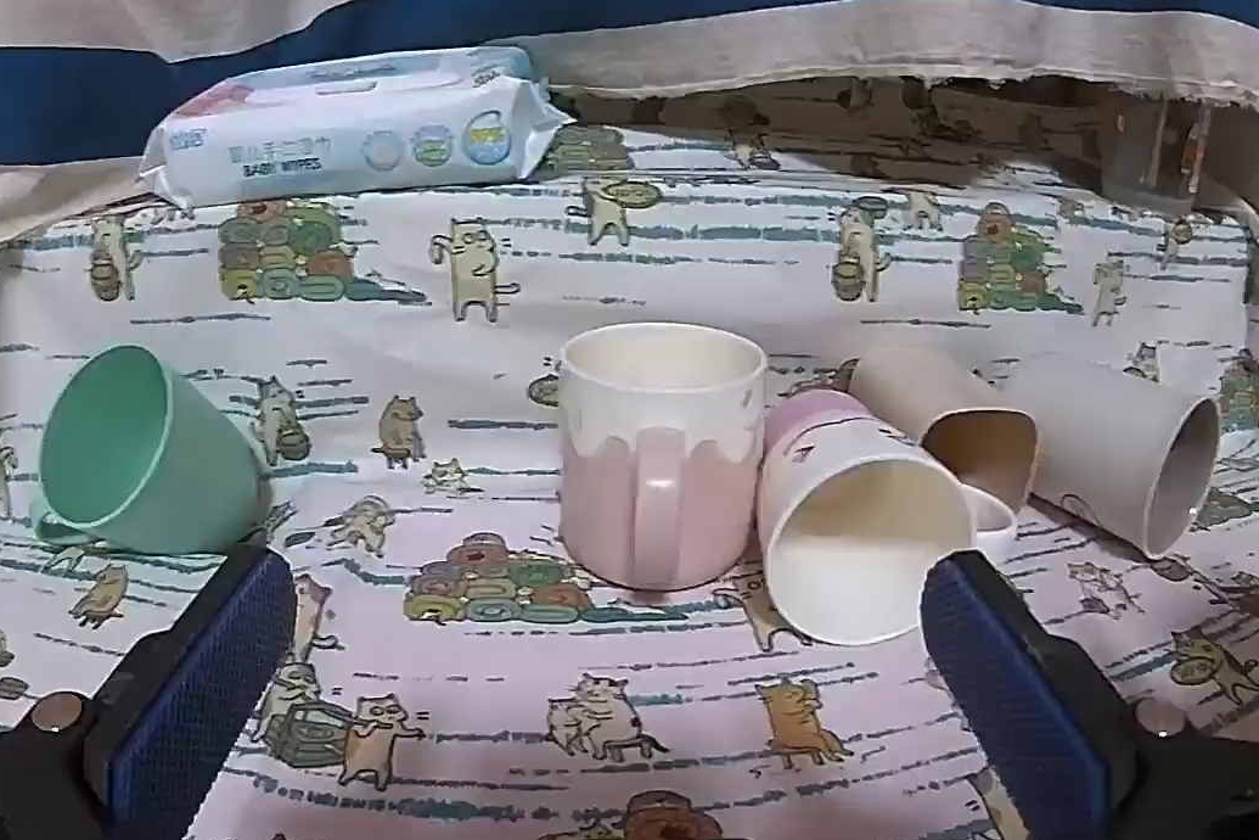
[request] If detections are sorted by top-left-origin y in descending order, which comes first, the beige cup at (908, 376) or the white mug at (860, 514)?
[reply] the white mug
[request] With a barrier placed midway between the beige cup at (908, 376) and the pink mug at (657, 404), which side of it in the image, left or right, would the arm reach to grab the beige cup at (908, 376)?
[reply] right
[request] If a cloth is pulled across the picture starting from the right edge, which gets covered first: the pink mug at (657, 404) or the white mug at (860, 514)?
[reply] the white mug
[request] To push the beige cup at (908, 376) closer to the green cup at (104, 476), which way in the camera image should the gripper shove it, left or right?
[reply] left
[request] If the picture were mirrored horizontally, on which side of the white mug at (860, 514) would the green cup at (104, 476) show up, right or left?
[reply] right
